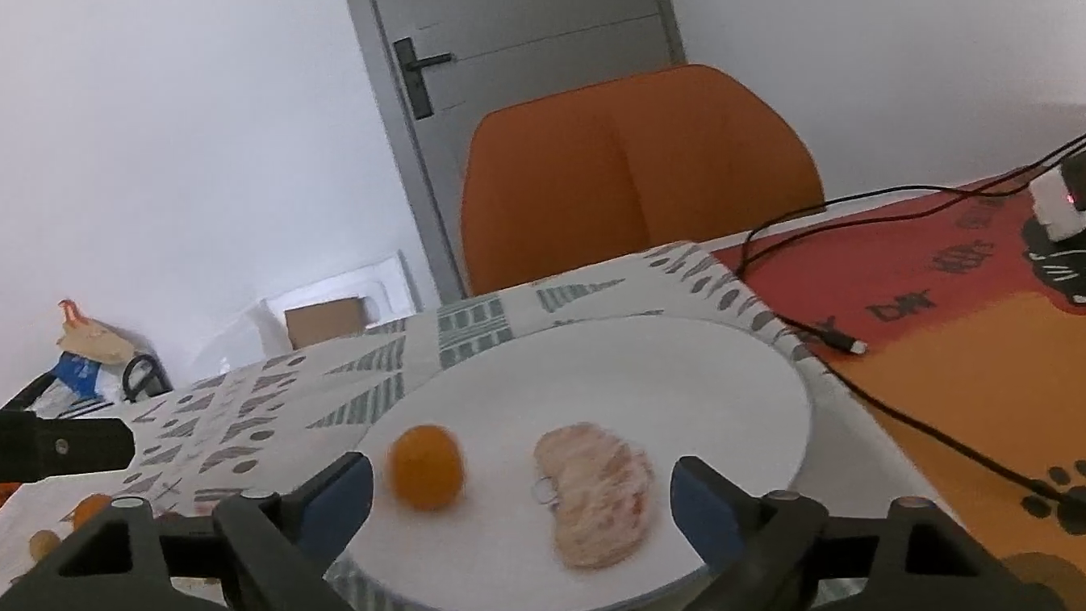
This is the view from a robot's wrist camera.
1. choose one, left or right: which side of the white plate at (703, 368) is the small round orange at (427, 466) on in the picture?
(A) left (B) right
(A)
2. Does the small round orange at (427, 466) stay within the width that fits between gripper fingers opened to 2cm?
(A) No (B) Yes
(A)
3. Relative to the small round orange at (427, 466), is the white plate at (703, 368) up or down in the image?
(A) down (B) up
(B)
